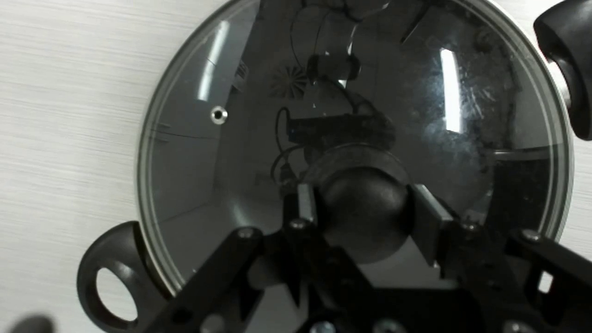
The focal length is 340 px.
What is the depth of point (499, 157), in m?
0.194
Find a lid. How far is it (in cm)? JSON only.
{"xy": [305, 89], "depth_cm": 19.1}
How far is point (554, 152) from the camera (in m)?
0.192
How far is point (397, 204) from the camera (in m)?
0.150
